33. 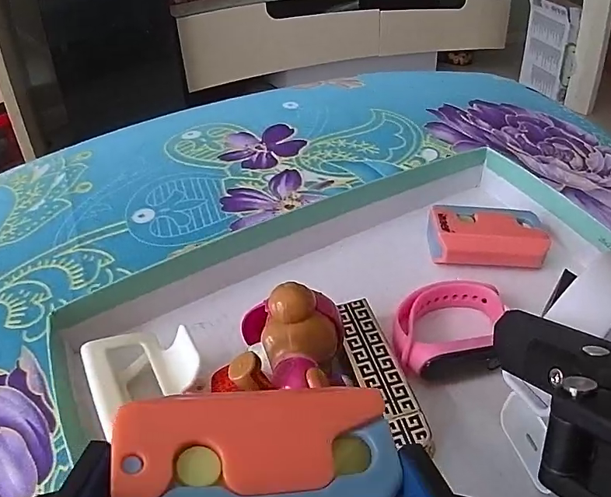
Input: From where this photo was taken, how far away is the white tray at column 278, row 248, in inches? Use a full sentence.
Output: The distance from the camera to the white tray at column 278, row 248 is 10.2 inches.
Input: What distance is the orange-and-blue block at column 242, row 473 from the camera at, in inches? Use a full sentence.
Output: In camera coordinates, the orange-and-blue block at column 242, row 473 has a depth of 3.8 inches.
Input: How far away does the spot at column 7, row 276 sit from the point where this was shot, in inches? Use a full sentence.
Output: The spot at column 7, row 276 sits 10.3 inches from the camera.
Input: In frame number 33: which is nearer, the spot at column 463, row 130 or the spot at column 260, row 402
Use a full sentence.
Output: Looking at the spot at column 463, row 130 and the spot at column 260, row 402, what sits nearer the lens is the spot at column 260, row 402.
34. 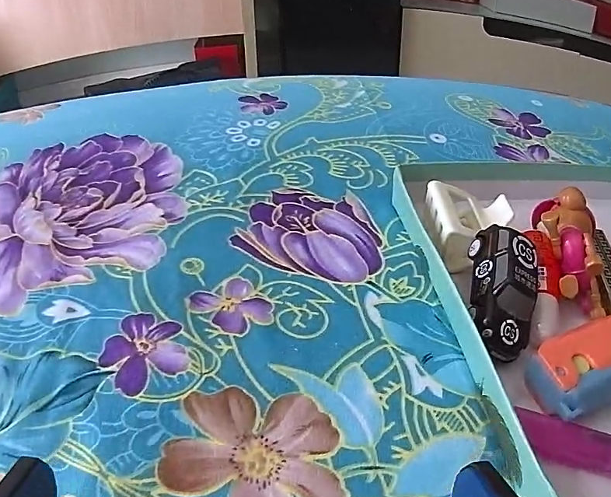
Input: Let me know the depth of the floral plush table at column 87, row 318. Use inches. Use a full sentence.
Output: The camera's distance to the floral plush table at column 87, row 318 comes out to 9.3 inches.
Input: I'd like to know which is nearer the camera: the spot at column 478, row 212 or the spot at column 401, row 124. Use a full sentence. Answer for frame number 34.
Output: Comparing how far the spot at column 478, row 212 and the spot at column 401, row 124 are from the camera, the nearer is the spot at column 478, row 212.
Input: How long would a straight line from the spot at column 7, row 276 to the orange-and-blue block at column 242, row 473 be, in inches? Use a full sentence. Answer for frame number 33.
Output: The 3D distance between the spot at column 7, row 276 and the orange-and-blue block at column 242, row 473 comes to 9.6 inches.
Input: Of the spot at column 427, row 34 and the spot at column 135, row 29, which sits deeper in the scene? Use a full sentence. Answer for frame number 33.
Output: Of the spot at column 427, row 34 and the spot at column 135, row 29, the one farther from the camera is the spot at column 427, row 34.
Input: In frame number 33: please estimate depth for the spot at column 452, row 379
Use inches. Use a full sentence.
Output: From where the picture was taken, the spot at column 452, row 379 is about 8.0 inches away.
